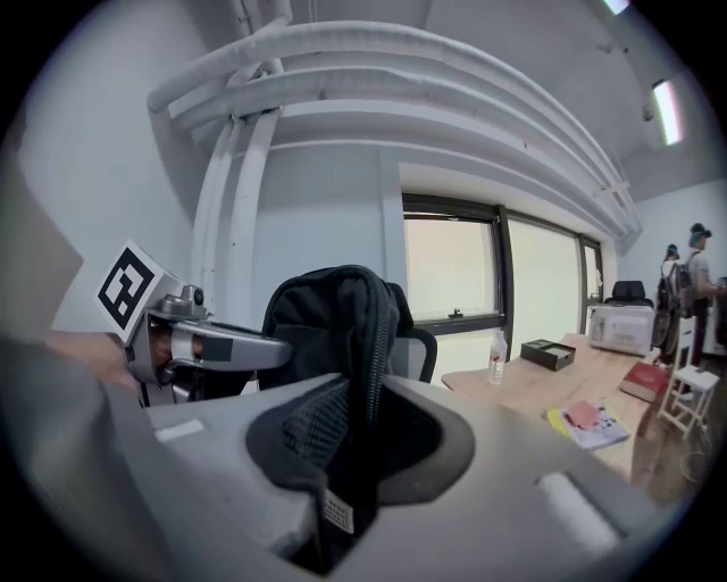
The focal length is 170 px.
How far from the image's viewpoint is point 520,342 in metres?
1.13

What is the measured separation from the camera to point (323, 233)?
2.420 feet

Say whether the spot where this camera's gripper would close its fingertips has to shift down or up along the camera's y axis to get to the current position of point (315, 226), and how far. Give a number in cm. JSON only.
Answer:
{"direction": "up", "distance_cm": 33.5}

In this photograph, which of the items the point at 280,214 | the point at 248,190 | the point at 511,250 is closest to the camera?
the point at 248,190

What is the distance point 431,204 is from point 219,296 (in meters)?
1.27

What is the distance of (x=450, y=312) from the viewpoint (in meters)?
1.11

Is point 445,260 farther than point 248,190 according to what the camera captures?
Yes

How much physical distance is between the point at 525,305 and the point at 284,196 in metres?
1.89

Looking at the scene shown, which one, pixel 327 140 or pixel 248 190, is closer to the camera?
pixel 248 190

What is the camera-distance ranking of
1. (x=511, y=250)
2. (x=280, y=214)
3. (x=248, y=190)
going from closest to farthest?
(x=248, y=190), (x=280, y=214), (x=511, y=250)

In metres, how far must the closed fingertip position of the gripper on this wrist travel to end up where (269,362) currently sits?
0.07

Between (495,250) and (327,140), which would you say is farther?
(495,250)

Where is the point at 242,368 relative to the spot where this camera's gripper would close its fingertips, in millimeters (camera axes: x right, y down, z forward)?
(-91, 11, 6)

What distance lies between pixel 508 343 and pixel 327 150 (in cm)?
175.9

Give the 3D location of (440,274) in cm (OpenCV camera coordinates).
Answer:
(50.3, -9.8, 109.7)

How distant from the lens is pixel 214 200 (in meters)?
0.48

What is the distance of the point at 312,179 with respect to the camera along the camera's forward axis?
735mm

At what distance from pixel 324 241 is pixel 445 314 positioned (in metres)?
0.91

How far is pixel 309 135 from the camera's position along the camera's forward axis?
728 millimetres

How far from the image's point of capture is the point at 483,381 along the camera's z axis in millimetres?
612

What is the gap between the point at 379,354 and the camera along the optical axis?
0.10m

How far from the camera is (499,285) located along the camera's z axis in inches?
43.66

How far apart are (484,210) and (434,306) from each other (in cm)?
84.0

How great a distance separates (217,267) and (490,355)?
3.738 ft

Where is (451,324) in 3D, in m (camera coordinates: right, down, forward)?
(0.577, 0.237, 1.066)

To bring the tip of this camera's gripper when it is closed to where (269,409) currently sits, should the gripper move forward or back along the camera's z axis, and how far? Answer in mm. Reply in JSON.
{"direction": "back", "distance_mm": 51}

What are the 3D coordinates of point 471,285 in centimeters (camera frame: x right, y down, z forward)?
(77.2, -2.3, 112.6)
